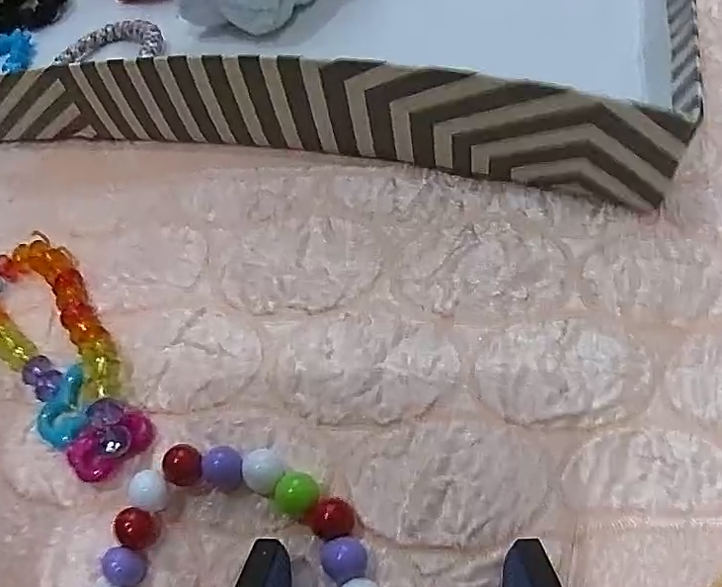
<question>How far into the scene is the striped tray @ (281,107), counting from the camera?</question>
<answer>0.160 m</answer>
